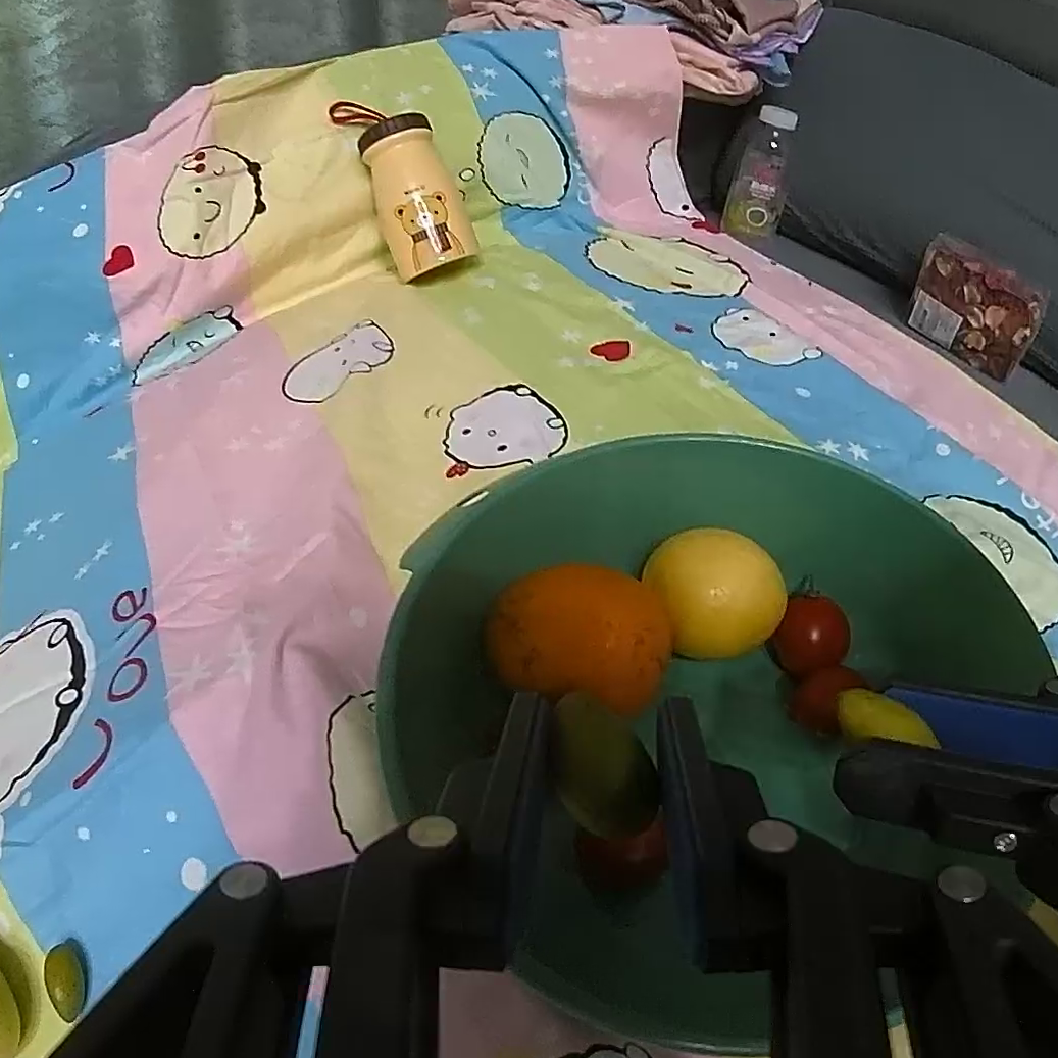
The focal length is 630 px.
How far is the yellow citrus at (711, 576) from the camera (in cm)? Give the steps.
Actual size ≈ 5.3 cm
Opposite edges: (689, 529), (747, 654)
Size in pixels = √((747 − 689)² + (654 − 529)²) = 138 px
Distance from the camera = focal length × actual size ÷ size in pixels = 630 × 5.3 ÷ 138 = 24.2 cm
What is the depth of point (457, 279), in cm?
45.9
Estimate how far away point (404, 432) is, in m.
0.328
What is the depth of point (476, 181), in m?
0.490
